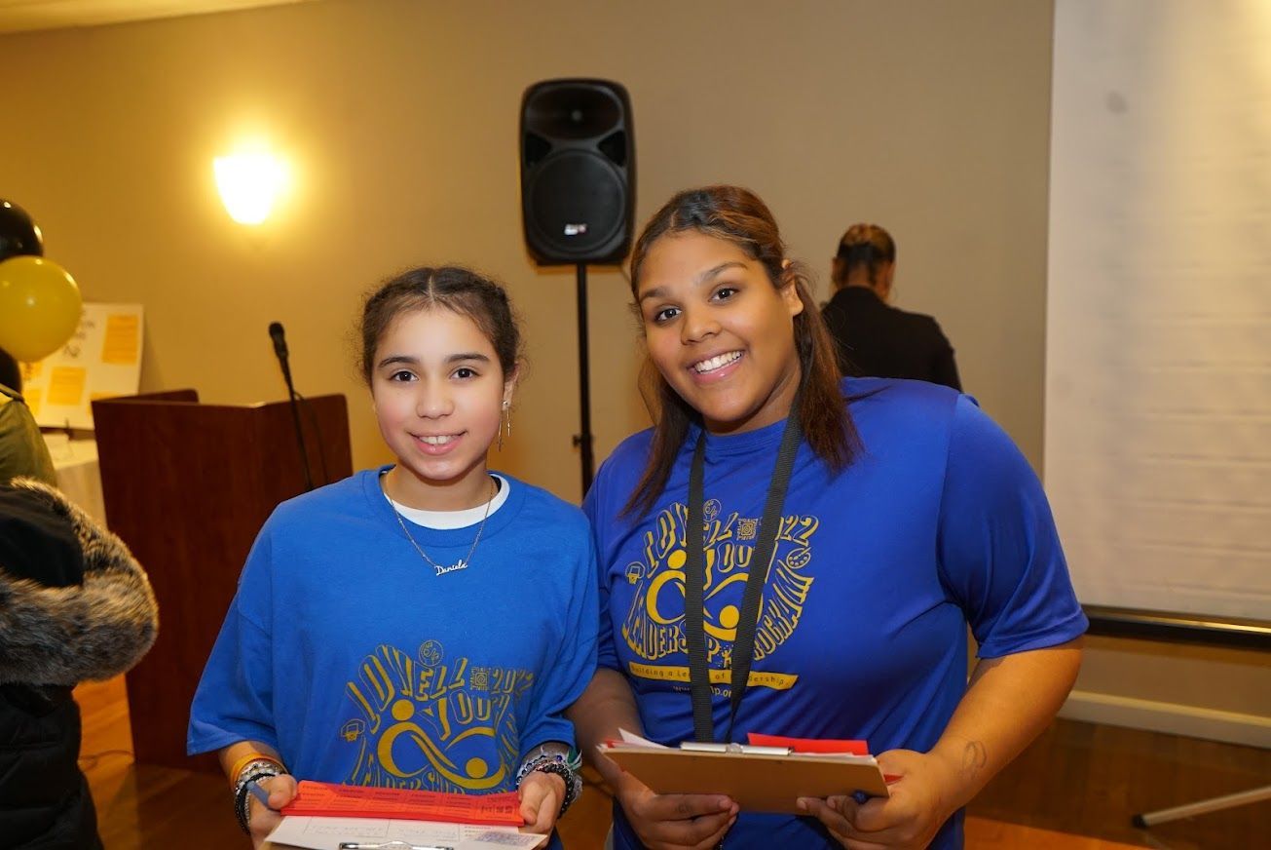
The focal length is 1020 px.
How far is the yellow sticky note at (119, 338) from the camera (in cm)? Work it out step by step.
Opposite edges: (121, 311), (121, 365)
Real size ≈ 32.5 cm
Size in pixels = 365 - 311 = 54 px
Depth = focal length × real size / size in pixels = 1020 × 32.5 / 54 = 613.9 cm
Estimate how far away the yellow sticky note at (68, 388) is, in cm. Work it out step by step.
Opposite edges: (66, 365), (66, 406)
Real size ≈ 24.1 cm
Size in pixels = 406 - 365 = 41 px
Depth = focal length × real size / size in pixels = 1020 × 24.1 / 41 = 599.6 cm
